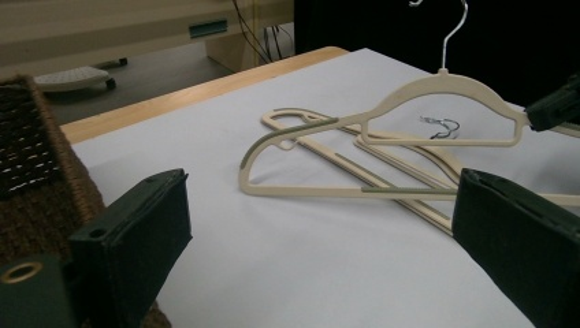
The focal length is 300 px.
Q: Where in the image do you see the brown wicker basket, and how far from the camera (in cm)? (Use 'None' if it's out of view.)
A: (33, 149), 30 centimeters
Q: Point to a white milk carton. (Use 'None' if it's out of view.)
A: None
